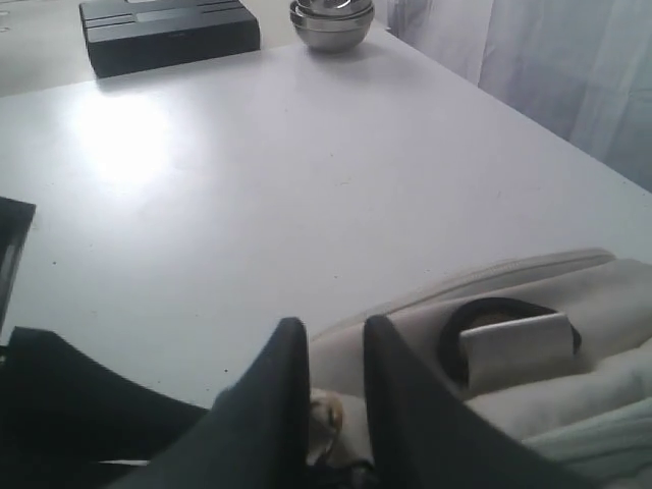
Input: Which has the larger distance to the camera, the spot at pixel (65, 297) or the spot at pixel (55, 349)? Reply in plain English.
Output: In terms of distance to the camera, between the spot at pixel (65, 297) and the spot at pixel (55, 349) the larger belongs to the spot at pixel (65, 297).
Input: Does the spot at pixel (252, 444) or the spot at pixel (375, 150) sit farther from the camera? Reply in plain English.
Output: As for the spot at pixel (252, 444) and the spot at pixel (375, 150), the farther away is the spot at pixel (375, 150).
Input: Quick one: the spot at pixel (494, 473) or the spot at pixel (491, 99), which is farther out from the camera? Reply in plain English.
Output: Comparing the spot at pixel (494, 473) and the spot at pixel (491, 99), the more distant object is the spot at pixel (491, 99).
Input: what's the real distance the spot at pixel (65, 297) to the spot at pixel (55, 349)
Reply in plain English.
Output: The spot at pixel (55, 349) lies at a distance from the spot at pixel (65, 297) of about 0.335 meters.
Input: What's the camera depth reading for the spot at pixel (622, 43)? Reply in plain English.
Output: From the lens, the spot at pixel (622, 43) is about 0.648 meters away.
